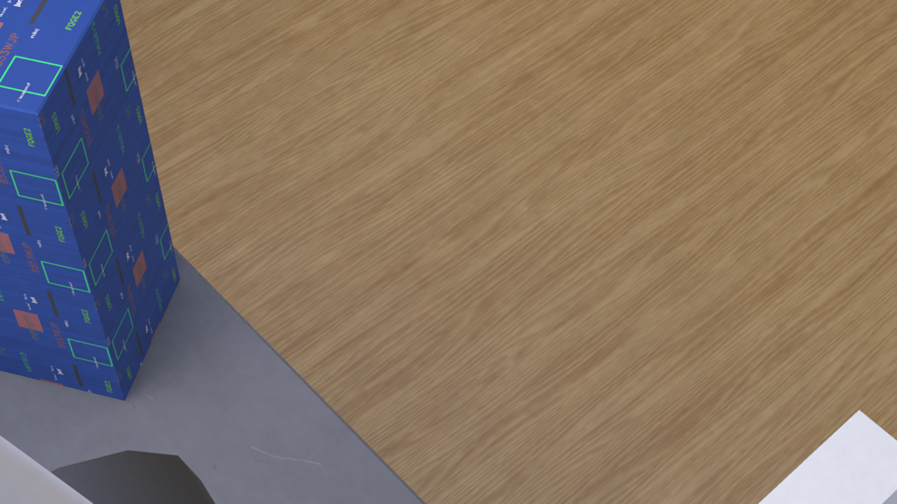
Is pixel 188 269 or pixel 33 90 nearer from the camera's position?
pixel 33 90

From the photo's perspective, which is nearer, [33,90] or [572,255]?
[33,90]

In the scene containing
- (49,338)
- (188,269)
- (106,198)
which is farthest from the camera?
(188,269)

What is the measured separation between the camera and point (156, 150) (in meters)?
1.906

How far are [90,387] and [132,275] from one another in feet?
0.205

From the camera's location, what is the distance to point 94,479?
0.406m

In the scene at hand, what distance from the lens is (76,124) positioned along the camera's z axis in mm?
531

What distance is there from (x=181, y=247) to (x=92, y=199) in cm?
126.5

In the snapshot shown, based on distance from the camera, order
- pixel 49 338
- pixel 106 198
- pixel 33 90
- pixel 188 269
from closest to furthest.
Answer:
pixel 33 90 < pixel 106 198 < pixel 49 338 < pixel 188 269

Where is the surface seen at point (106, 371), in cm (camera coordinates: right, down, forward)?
(-15.1, 5.3, 63.4)

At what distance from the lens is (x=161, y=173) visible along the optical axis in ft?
6.178

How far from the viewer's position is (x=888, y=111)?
78.07 inches

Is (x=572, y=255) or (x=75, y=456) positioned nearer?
(x=75, y=456)

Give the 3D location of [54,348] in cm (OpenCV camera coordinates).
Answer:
(-17.4, 4.3, 63.0)

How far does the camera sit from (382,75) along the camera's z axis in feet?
6.555

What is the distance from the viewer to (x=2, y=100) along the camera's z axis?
0.499 meters

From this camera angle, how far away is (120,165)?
0.583 m

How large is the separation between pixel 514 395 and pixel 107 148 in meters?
1.169

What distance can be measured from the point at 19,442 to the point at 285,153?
50.71 inches

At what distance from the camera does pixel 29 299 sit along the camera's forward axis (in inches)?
23.63

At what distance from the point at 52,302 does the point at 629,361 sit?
1.200m

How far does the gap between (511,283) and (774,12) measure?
0.636 metres

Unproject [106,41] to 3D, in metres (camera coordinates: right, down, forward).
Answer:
(-0.129, -0.080, 0.541)
